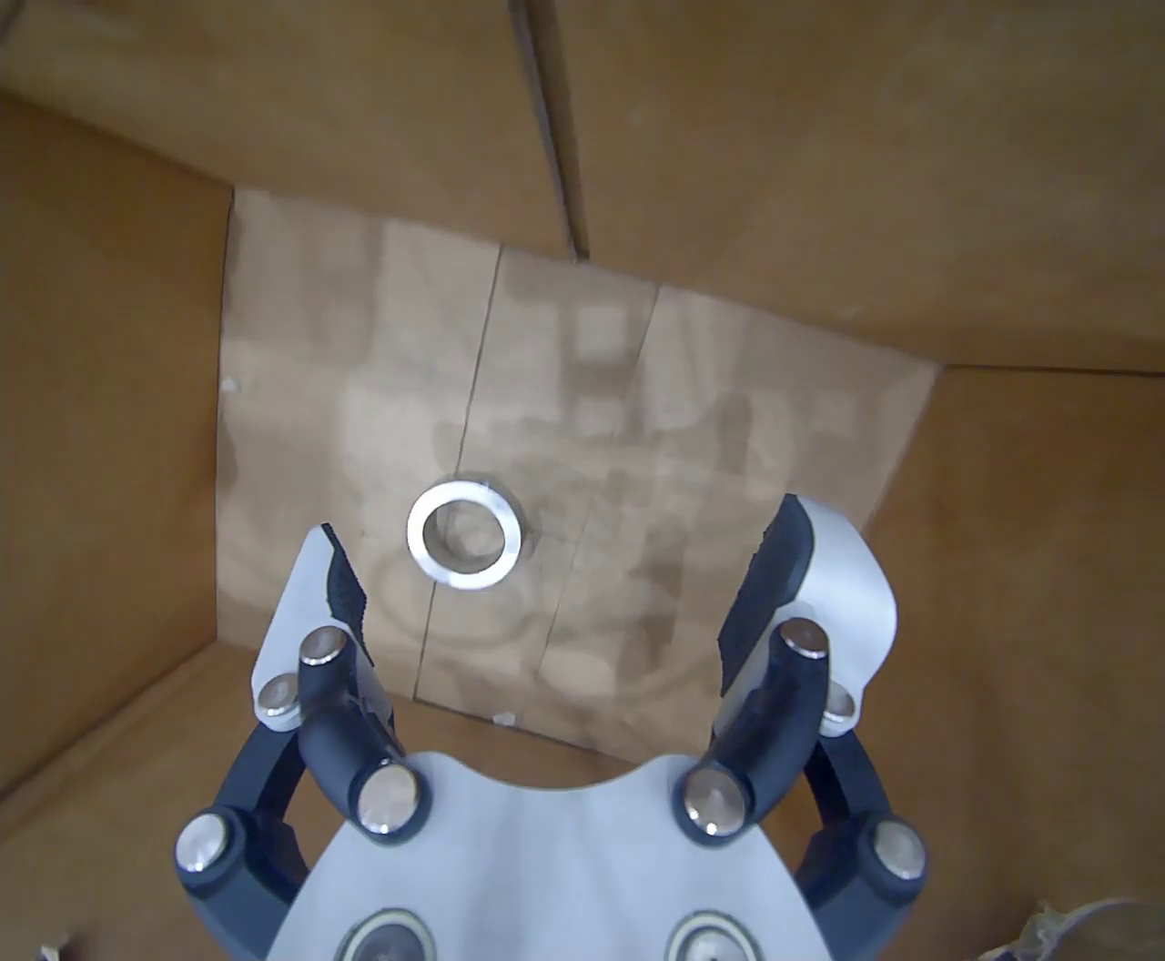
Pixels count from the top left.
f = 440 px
Measured side to side, is the metal flanged bushing at x=447, y=565 larger than 2.7 inches?
[A] No
[B] Yes

[A]

Estimate the distance between the camera and the metal flanged bushing at x=447, y=565.
[A] 4.2 inches
[B] 14.3 inches
[C] 7.7 inches
[D] 2.3 inches

[C]

